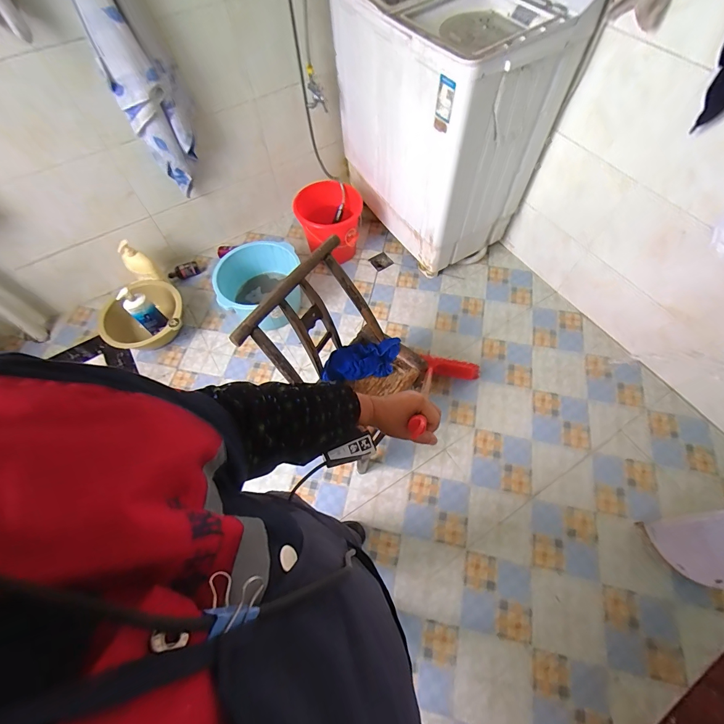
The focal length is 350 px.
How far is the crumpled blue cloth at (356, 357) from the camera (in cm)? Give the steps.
Edge pixels: (324, 365), (398, 355)
Physical span: about 24.9 cm
Span in pixels = sqrt((398 - 324)^2 + (365 - 355)^2) = 75 px
Depth = focal length * physical span / span in pixels = 350 * 24.9 / 75 = 116.2 cm
